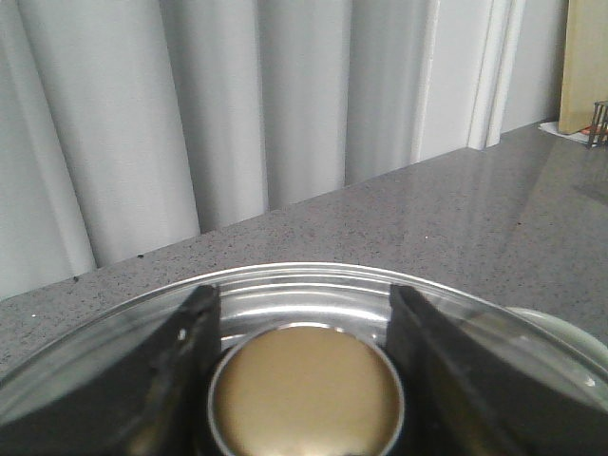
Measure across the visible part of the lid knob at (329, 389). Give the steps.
Actual span ≈ 3.7 cm
Endpoints: (208, 389), (403, 389)
Apparent span = 403 − 208 = 195 px
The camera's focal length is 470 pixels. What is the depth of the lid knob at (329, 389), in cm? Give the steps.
Depth = focal length × actual span ÷ apparent span = 470 × 3.7 ÷ 195 = 8.9 cm
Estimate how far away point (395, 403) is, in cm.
8.7
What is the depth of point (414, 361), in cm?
9.3
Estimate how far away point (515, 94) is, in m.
0.81
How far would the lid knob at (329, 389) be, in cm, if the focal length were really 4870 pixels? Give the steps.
Depth = focal length × actual span ÷ apparent span = 4870 × 3.7 ÷ 195 = 92.4 cm
